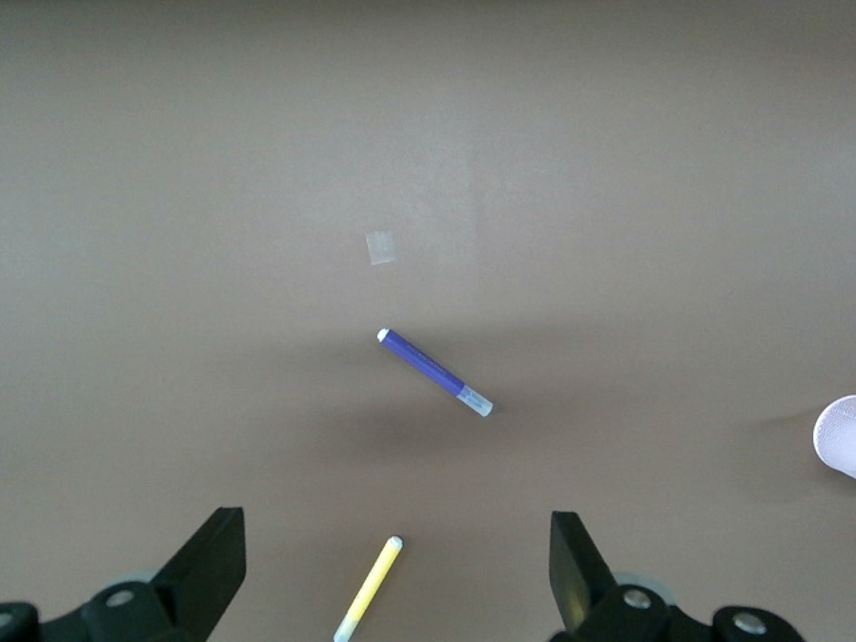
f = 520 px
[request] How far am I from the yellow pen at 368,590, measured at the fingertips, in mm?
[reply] 434 millimetres.
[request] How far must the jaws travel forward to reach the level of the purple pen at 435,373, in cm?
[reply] 35 centimetres.
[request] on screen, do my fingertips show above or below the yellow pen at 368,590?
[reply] Above.
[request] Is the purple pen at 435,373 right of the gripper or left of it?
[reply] Right.
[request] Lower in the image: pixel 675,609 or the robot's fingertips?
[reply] Pixel 675,609.
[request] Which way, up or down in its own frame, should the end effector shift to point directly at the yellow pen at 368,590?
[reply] Down.
